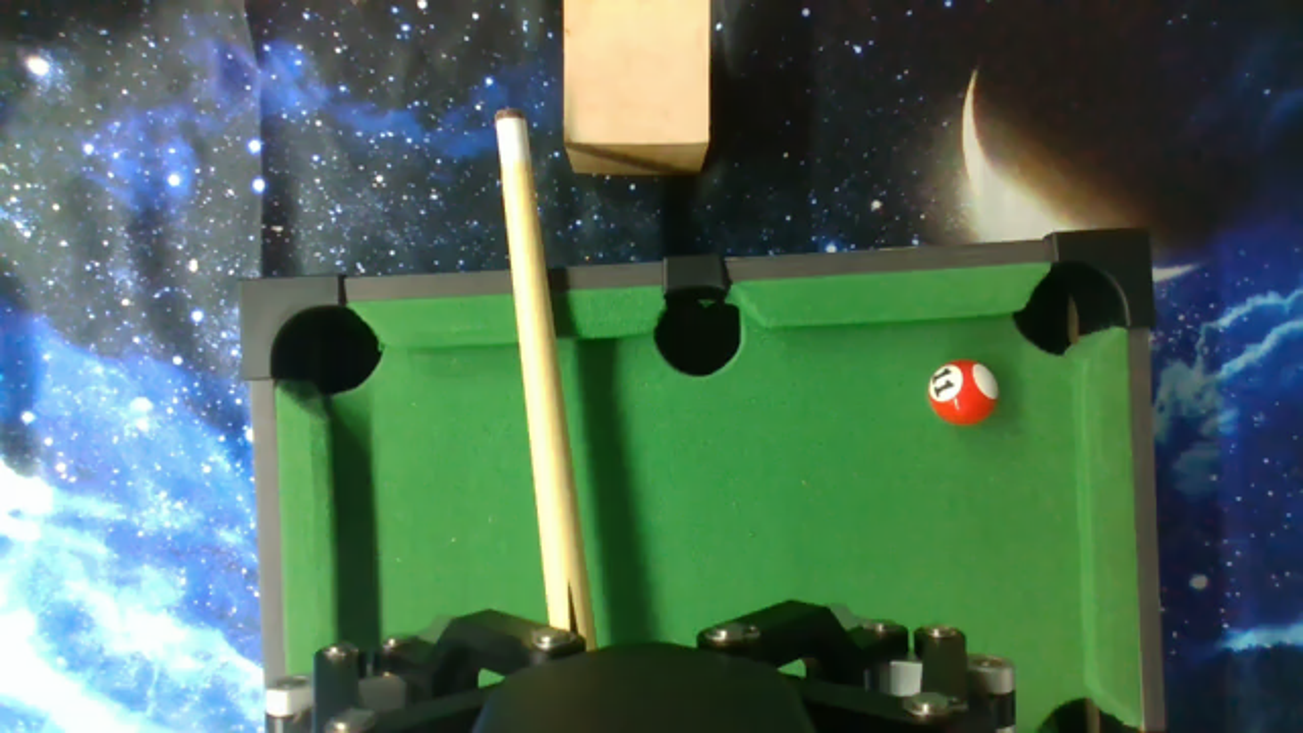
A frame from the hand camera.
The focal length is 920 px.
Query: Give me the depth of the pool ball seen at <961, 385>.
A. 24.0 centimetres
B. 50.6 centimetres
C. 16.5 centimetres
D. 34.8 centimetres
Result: D
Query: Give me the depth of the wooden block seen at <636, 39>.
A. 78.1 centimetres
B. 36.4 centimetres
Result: B
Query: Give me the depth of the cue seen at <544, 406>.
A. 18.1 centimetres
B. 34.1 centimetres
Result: B
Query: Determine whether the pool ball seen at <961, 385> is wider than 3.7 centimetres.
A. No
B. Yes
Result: A
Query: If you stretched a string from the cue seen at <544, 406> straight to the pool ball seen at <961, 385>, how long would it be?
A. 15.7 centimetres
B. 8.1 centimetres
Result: A
